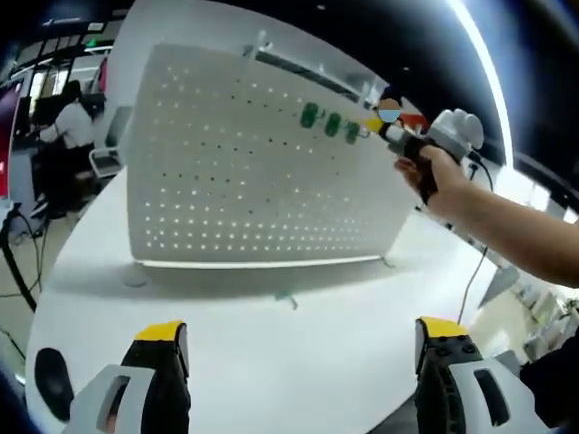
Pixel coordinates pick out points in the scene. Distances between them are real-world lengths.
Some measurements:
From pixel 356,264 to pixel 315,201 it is 265 millimeters.
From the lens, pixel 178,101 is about 234 millimeters away.
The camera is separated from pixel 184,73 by 216 millimeters.
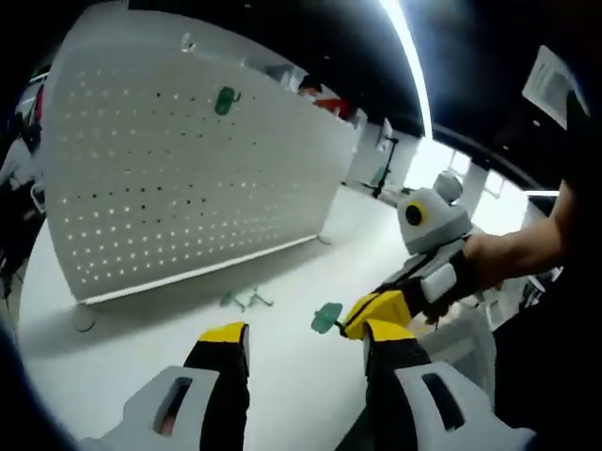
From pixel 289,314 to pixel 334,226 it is 539 millimeters.
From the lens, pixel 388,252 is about 755 millimeters away.
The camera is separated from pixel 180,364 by 182 millimeters.
